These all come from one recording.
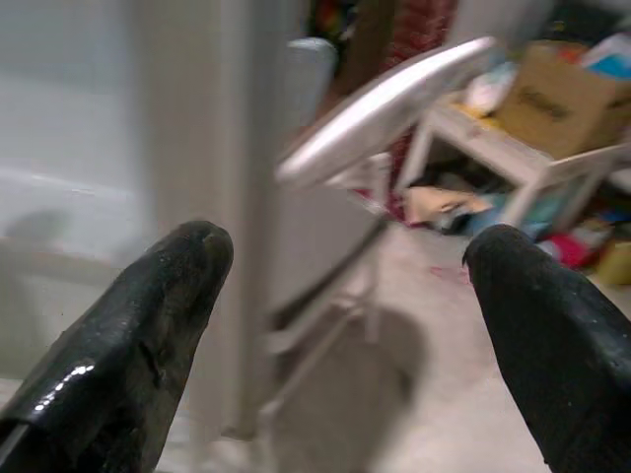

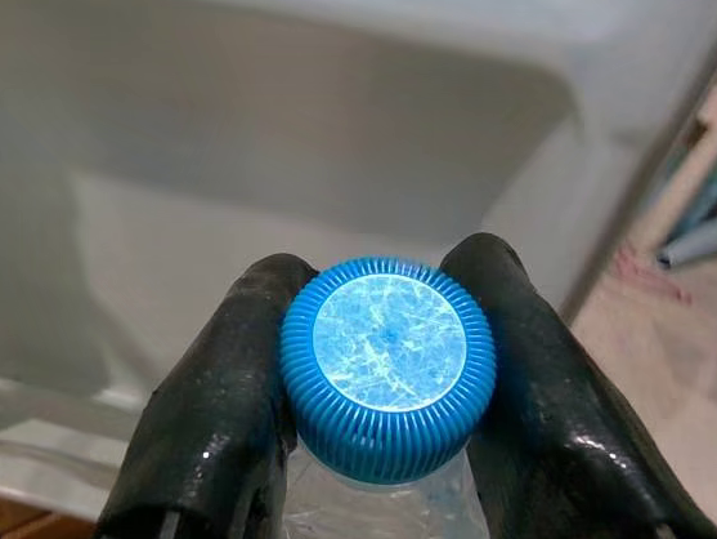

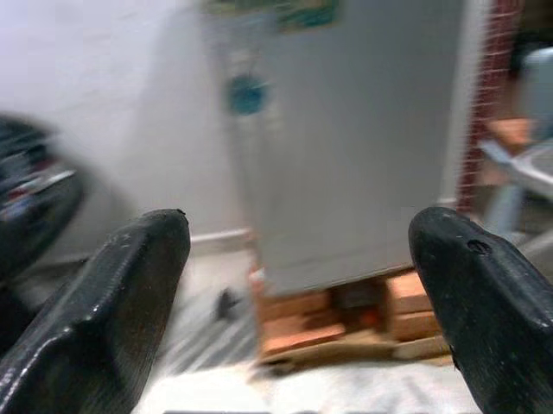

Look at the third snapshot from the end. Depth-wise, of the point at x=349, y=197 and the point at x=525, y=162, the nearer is the point at x=349, y=197.
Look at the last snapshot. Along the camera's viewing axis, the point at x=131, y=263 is 3 inches out.
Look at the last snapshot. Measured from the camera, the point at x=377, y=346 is 34 inches away.
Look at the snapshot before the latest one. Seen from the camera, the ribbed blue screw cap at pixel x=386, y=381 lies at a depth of 3 inches.
